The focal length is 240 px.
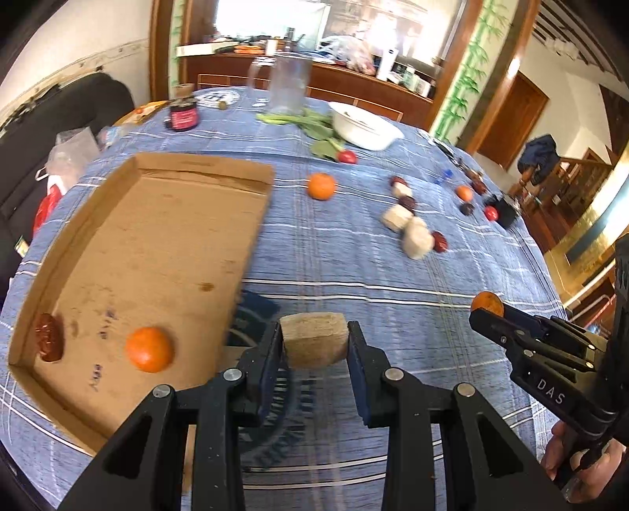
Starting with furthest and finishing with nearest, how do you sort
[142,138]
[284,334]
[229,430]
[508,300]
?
1. [142,138]
2. [508,300]
3. [284,334]
4. [229,430]

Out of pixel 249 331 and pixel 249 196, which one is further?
pixel 249 196

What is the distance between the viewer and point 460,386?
64 mm

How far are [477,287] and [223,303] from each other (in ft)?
0.961

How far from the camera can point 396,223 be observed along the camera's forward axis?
0.889 ft

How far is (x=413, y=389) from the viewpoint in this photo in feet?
0.217

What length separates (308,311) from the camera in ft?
0.655

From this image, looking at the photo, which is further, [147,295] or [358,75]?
[358,75]

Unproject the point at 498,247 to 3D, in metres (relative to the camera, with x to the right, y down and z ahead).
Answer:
(0.322, -0.029, 0.330)

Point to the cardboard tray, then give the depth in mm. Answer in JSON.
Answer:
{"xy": [165, 244], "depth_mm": 204}

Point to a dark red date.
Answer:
(49,342)

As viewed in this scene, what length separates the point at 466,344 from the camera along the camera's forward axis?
20.8 cm

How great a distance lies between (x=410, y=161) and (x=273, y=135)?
27.5 centimetres

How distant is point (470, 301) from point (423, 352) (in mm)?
107

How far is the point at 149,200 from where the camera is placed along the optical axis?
0.233m

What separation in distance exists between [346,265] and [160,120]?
1.508 feet

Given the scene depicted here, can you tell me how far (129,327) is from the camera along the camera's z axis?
14.9 centimetres

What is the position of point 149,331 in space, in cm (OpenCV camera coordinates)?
(-11.2, 4.6, 13.3)

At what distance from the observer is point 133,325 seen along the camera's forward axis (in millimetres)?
151
